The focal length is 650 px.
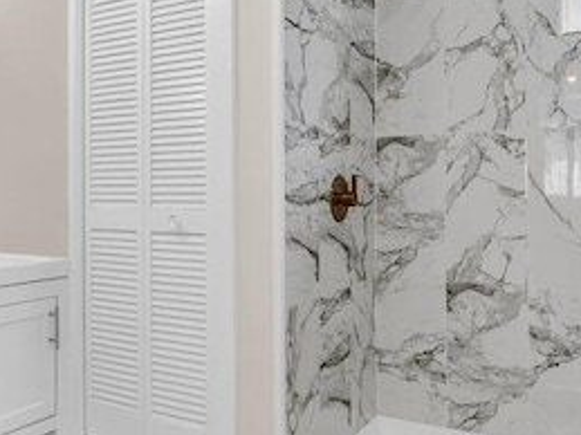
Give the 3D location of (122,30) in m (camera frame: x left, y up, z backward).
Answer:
(0.67, 0.74, -2.47)

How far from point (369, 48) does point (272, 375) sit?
5.12ft

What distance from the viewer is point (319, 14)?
8.04ft

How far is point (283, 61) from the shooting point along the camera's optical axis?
7.11ft

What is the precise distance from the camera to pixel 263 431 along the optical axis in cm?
220

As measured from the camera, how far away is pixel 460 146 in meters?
2.88

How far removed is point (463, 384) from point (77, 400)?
1622mm

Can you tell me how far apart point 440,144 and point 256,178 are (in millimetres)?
1057

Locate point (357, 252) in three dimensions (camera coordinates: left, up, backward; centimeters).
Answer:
(-27, -15, -286)

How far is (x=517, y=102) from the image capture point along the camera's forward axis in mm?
2787

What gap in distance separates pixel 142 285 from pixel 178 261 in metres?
0.20

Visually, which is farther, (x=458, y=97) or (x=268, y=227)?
(x=458, y=97)

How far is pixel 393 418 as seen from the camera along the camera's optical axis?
9.86 ft

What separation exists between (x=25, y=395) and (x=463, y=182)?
196 centimetres

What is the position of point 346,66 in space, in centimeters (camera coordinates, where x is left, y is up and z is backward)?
(-22, 63, -270)

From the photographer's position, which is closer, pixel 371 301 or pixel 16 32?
pixel 16 32

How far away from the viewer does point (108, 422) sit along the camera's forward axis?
2534mm

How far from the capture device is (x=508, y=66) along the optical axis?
2.79m

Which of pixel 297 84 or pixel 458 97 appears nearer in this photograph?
pixel 297 84

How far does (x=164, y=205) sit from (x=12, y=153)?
602 millimetres

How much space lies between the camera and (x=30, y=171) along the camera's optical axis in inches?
93.7
